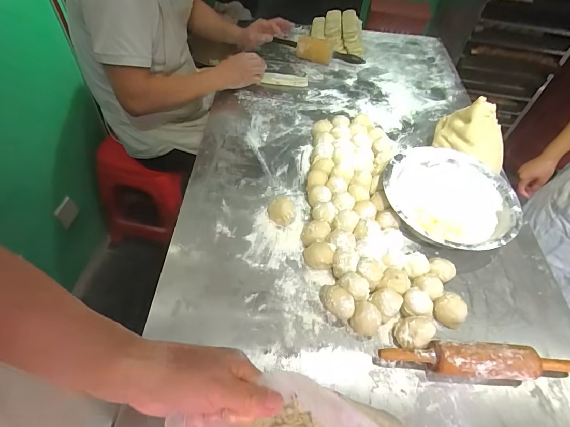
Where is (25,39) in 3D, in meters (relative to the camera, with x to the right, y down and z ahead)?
(-0.814, -0.547, 1.065)

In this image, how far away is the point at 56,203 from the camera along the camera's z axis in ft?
4.001

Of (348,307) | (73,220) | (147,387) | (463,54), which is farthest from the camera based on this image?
(463,54)

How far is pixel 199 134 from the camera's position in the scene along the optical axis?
45.37 inches

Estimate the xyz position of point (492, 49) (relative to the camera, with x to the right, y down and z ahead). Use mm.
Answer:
(1008, -798, 1653)

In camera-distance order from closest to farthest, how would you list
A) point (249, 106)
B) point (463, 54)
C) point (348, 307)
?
point (348, 307)
point (249, 106)
point (463, 54)

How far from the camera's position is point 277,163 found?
86.9 centimetres

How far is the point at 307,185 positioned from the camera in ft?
2.594

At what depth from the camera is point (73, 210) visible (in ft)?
4.130

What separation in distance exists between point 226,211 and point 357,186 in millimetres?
299

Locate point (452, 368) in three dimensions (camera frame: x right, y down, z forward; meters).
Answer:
(0.269, 0.250, 0.545)

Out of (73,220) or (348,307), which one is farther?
(73,220)

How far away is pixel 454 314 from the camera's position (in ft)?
1.993

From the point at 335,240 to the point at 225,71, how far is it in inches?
25.92

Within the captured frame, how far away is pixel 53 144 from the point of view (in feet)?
3.828

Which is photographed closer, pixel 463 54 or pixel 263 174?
pixel 263 174

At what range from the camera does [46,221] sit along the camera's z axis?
3.984 ft

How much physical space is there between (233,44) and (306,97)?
42.3 centimetres

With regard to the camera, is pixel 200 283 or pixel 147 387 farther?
pixel 200 283

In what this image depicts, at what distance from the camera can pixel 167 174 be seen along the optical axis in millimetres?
1253

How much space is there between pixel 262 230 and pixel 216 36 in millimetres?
918

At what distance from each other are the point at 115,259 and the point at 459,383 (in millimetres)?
1496

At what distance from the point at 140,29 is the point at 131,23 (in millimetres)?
26
